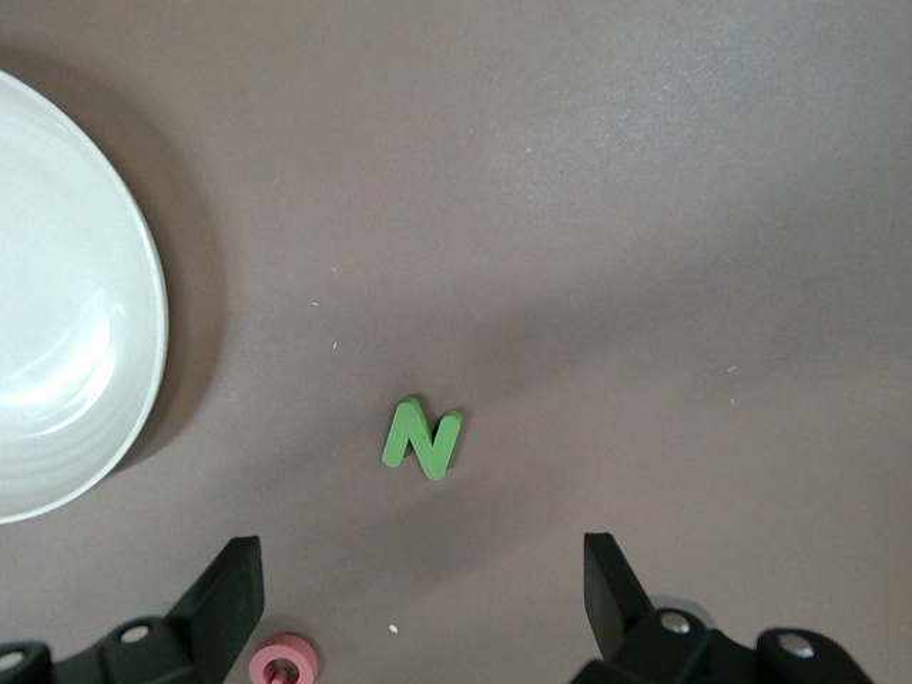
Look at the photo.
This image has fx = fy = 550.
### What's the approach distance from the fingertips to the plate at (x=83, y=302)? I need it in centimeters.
About 8.7 cm along the axis.

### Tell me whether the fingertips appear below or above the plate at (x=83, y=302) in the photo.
In the photo, the fingertips are below the plate at (x=83, y=302).

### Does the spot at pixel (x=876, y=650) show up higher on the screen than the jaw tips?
No.

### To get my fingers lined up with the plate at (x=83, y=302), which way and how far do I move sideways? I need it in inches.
Approximately 6.1 in left.

